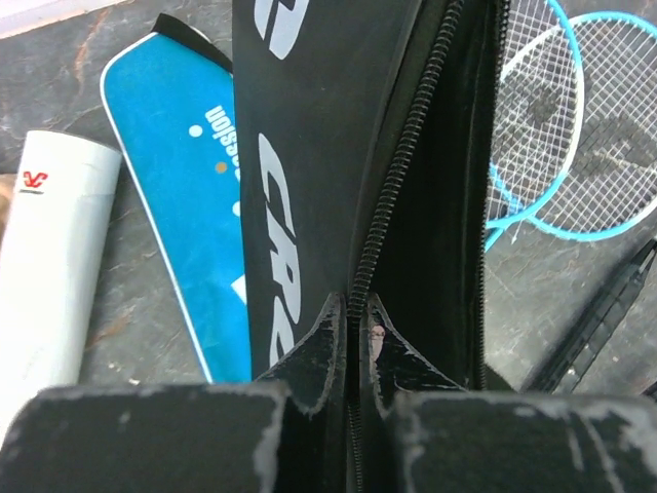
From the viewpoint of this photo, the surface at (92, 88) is 40.5 centimeters away.
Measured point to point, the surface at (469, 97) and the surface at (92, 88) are 39.0 centimeters apart.
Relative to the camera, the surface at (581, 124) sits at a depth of 40.8 centimeters.
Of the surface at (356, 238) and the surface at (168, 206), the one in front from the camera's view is the surface at (356, 238).
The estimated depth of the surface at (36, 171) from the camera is 33.4 centimeters.
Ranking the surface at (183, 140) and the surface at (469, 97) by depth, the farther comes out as the surface at (183, 140).
